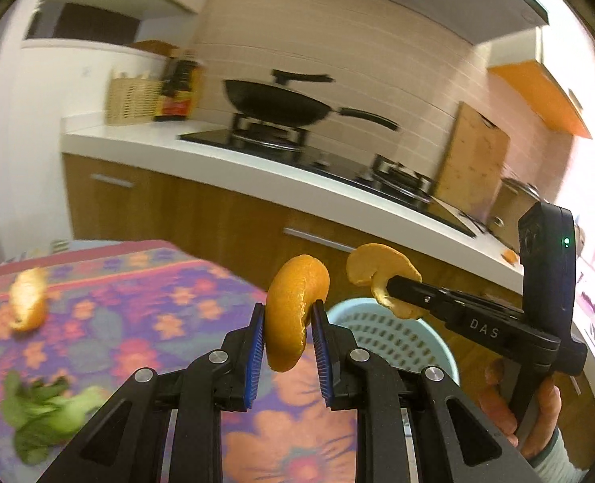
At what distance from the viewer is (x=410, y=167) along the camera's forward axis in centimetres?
90.0

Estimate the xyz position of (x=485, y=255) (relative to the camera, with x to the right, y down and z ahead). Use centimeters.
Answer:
(39.7, 2.7, 40.8)

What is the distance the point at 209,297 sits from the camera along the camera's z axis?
0.259 metres

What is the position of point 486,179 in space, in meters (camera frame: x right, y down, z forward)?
(0.820, -0.276, 0.810)

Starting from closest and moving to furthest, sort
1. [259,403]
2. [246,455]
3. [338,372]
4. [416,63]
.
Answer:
[338,372] < [246,455] < [259,403] < [416,63]

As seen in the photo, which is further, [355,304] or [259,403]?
[355,304]

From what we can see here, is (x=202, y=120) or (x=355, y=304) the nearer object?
(x=355, y=304)

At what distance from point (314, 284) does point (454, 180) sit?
0.990 m

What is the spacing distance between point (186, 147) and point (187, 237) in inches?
7.20

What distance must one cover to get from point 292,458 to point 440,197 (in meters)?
0.997

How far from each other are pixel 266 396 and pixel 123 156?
494 mm

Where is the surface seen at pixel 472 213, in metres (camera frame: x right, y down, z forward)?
(0.761, -0.125, 0.869)

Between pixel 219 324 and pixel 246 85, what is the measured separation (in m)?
0.513

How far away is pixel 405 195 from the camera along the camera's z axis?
56.0 centimetres

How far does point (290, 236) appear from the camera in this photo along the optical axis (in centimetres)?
44.9

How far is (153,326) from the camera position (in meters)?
0.202

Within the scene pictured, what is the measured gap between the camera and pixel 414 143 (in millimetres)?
850

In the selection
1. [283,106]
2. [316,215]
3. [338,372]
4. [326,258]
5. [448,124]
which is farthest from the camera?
[448,124]

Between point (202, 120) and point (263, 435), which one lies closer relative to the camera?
point (263, 435)

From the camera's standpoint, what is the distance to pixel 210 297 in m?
0.260

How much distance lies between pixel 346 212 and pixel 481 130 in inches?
34.79

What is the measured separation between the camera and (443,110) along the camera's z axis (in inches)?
30.11

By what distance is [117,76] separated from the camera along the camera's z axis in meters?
0.442
